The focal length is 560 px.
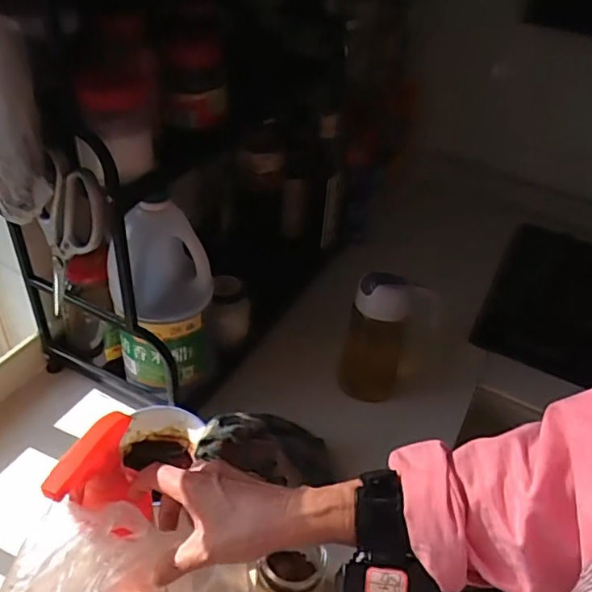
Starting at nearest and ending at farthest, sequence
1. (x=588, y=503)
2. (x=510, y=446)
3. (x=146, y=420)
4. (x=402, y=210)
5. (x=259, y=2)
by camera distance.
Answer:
(x=588, y=503), (x=510, y=446), (x=146, y=420), (x=259, y=2), (x=402, y=210)

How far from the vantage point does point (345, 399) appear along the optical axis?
32.20 inches

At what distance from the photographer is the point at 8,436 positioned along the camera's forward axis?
2.407 feet

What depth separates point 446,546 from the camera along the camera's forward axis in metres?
0.376

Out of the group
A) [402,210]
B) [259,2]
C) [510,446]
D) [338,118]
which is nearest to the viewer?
[510,446]

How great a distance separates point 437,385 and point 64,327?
1.779 ft

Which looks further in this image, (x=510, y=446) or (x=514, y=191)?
(x=514, y=191)

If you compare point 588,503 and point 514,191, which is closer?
point 588,503

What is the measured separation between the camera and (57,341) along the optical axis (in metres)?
0.774

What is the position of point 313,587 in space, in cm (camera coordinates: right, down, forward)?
(1.6, 27.1, 52.2)

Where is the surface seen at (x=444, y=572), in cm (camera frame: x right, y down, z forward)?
(10.0, 18.7, 38.1)

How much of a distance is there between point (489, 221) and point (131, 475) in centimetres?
105.5

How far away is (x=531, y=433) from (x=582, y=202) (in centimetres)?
97.4

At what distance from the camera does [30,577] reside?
1.272 ft

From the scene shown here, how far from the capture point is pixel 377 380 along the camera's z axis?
801 millimetres

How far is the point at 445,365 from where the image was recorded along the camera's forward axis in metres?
0.859

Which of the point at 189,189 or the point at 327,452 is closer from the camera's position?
the point at 327,452

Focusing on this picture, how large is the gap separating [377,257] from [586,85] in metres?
0.486

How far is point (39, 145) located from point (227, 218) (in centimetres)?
53.2

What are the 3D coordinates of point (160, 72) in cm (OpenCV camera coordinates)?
(-14.0, -23.1, 57.9)

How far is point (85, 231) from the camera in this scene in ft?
1.836

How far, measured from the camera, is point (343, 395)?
0.818 metres

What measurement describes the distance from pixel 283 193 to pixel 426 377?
40.4 centimetres
